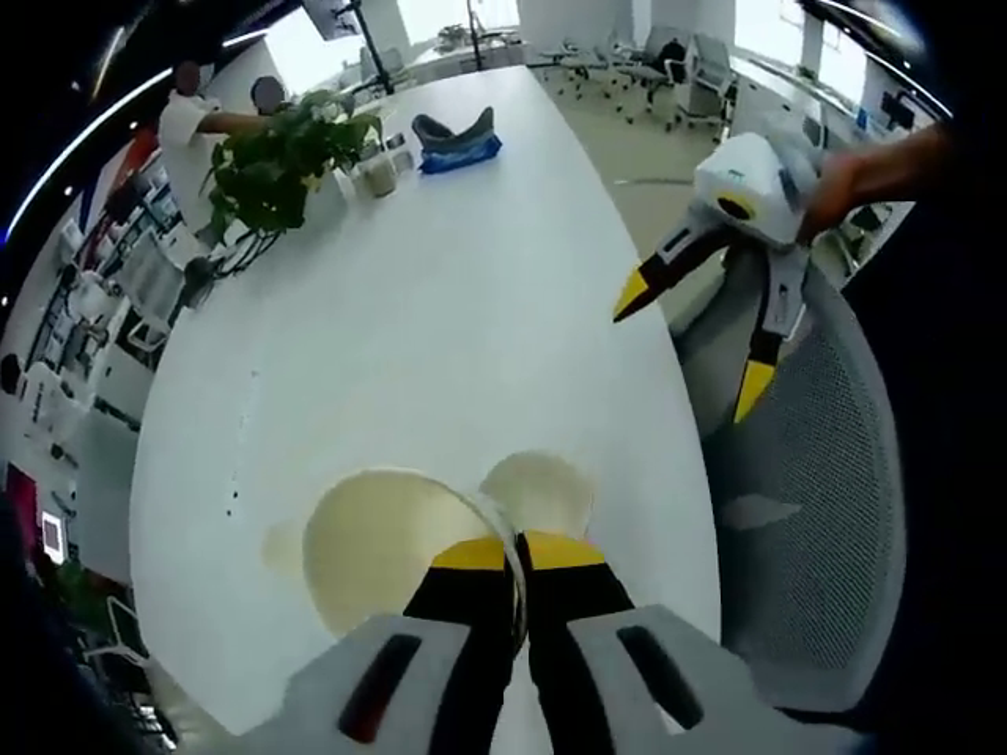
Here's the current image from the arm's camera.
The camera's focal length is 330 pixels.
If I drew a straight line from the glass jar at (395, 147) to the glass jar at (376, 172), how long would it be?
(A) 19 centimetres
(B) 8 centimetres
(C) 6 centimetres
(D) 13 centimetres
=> (B)
